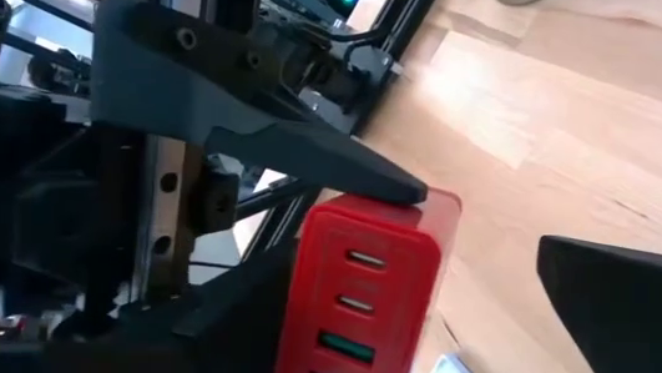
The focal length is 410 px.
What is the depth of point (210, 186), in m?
0.146
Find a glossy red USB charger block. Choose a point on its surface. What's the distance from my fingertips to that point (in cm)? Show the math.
Where the fingertips would meet: at (427, 256), depth ≈ 10.9 cm
Glossy red USB charger block: at (374, 248), depth ≈ 7.7 cm
Forward = object depth − fingertip depth = 7.7 − 10.9 = -3.2 cm
Right of the fingertips ≈ -1.3 cm
Down from the fingertips ≈ -0.7 cm
Total distance = √(forward² + right² + down²) = √((-3.2)² + (-1.3)² + (-0.7)²) = 3.5 cm
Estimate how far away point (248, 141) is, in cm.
9.6
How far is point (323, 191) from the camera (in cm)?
56.7
